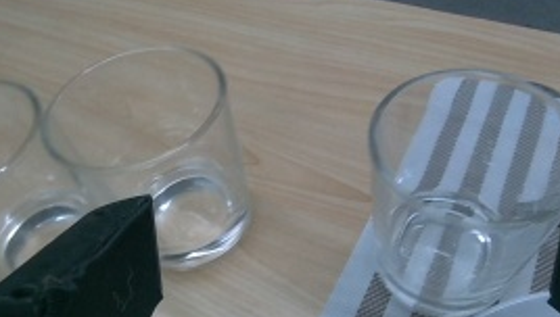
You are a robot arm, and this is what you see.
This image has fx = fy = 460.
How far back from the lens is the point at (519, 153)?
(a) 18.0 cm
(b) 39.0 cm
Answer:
(a) 18.0 cm
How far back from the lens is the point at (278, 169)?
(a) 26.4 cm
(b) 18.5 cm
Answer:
(a) 26.4 cm
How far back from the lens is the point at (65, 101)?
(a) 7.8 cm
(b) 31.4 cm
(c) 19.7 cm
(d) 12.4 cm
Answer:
(c) 19.7 cm
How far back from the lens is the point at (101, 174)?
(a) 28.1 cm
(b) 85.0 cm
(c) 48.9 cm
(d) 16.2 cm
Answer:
(d) 16.2 cm
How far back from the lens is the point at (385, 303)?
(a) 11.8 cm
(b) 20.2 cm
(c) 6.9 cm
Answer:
(b) 20.2 cm
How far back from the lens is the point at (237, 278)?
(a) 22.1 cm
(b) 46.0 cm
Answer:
(a) 22.1 cm
